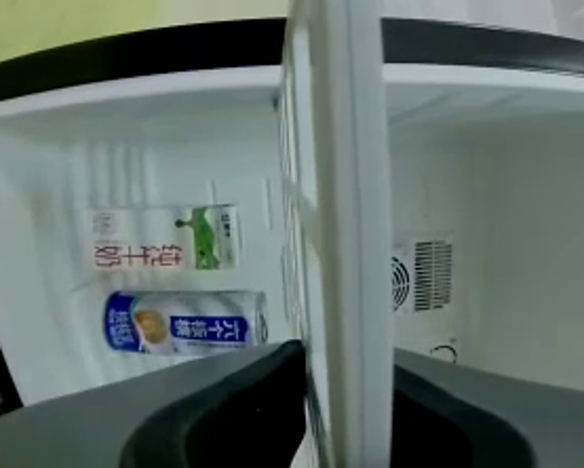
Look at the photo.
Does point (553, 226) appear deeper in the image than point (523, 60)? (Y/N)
Y
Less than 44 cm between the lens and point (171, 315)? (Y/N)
Y
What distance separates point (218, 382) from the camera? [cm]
It's 8.4 cm away.
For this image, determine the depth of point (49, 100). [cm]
11.9 cm from the camera.
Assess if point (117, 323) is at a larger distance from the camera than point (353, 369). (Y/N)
Y
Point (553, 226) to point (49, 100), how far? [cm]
The distance is about 36.3 cm.
